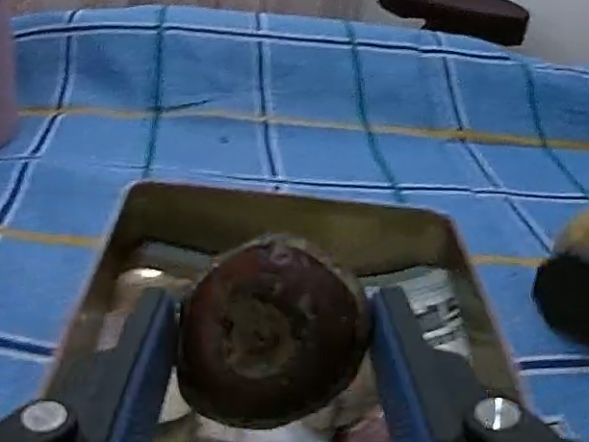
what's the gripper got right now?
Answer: a dark brown round thing, maybe a fruit
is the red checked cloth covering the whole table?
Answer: The checked cloth is blue, not red, and it covers most of the surface in view.
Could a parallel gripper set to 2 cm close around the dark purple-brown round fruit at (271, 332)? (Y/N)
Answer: N
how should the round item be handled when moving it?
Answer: gently, with a light but secure grip
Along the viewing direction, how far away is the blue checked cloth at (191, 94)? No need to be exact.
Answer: Along the camera's viewing axis, the blue checked cloth at (191, 94) is 43 cm out.
